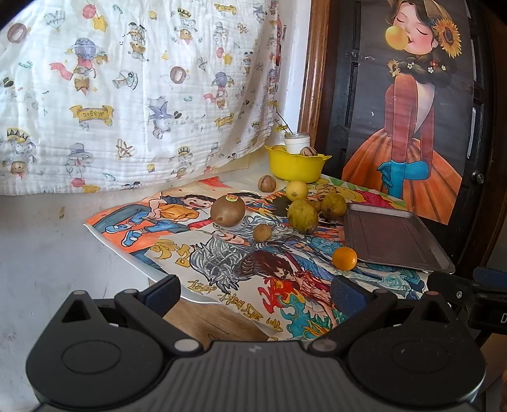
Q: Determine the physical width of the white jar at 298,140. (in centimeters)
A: About 7.7 cm.
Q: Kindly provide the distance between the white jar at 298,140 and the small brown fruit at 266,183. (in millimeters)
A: About 197 mm.
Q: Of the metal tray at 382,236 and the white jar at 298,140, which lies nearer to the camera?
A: The metal tray.
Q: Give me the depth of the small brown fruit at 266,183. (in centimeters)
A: About 59.7 cm.
